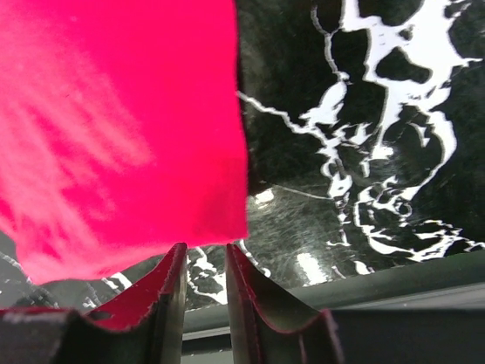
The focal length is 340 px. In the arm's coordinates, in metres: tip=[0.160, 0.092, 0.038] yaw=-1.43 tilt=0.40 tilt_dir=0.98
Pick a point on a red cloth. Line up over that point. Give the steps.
Red cloth: pixel (85, 129)
Spot straight below the gripper: (220, 220)
Offset right in the image ≈ -0.068 m
Offset up in the image ≈ 0.040 m
Image right, in the arm's axes = (cos(yaw), sin(yaw)) = (cos(-1.43), sin(-1.43)) = (0.140, -0.990)
Image up, in the arm's axes = (-sin(yaw), cos(yaw)) = (0.990, 0.140)
Move = offset right × image right + offset up × image up = -0.068 × (0.140, -0.990) + 0.040 × (0.990, 0.140) = (0.030, 0.073) m
New position = tip + move = (0.160, 0.092) + (0.030, 0.073) = (0.190, 0.165) m
Distance to move = √(0.030² + 0.073²) = 0.079 m
Lined up to begin with (within 0.02 m)? 0.079 ≥ 0.02, so no
